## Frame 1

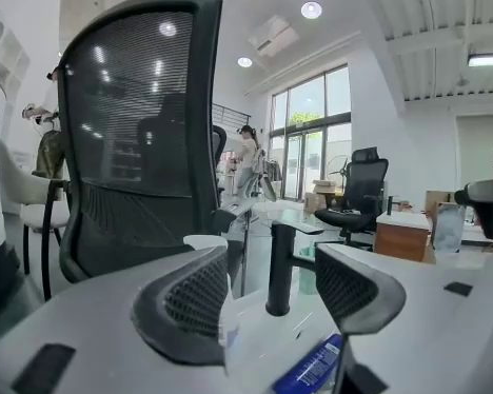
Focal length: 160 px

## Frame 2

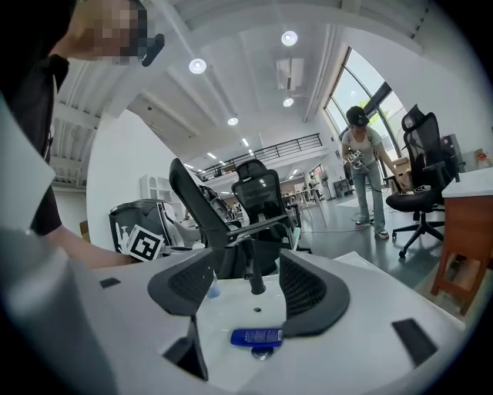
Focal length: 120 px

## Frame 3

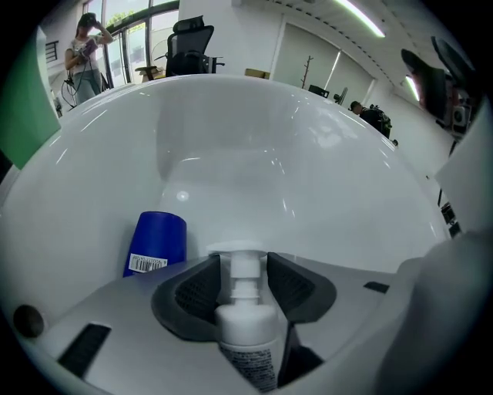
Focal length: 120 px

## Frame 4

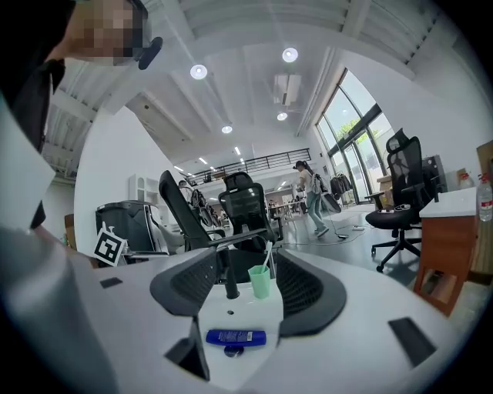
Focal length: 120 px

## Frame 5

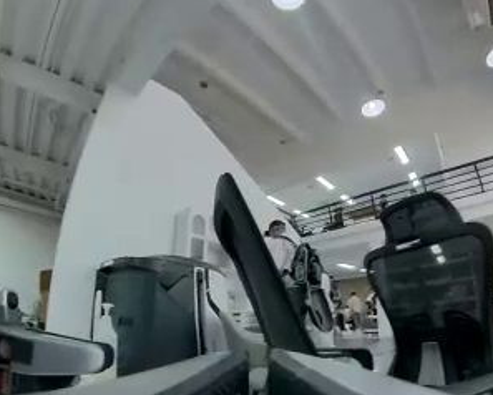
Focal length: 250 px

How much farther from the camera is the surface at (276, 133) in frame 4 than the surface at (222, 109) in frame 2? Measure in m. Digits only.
0.84
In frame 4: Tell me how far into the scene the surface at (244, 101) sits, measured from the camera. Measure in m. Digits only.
4.58
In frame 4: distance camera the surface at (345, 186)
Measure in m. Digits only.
3.71
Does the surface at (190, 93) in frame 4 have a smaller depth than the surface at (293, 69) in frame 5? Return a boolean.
true
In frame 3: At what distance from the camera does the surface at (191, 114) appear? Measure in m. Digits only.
0.13
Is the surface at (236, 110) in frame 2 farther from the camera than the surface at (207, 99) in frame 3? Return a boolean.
true
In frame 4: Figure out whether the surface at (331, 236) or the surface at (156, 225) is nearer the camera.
surface at (156, 225)
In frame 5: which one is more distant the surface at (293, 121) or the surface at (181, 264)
surface at (293, 121)
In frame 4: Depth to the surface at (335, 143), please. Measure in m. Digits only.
4.02
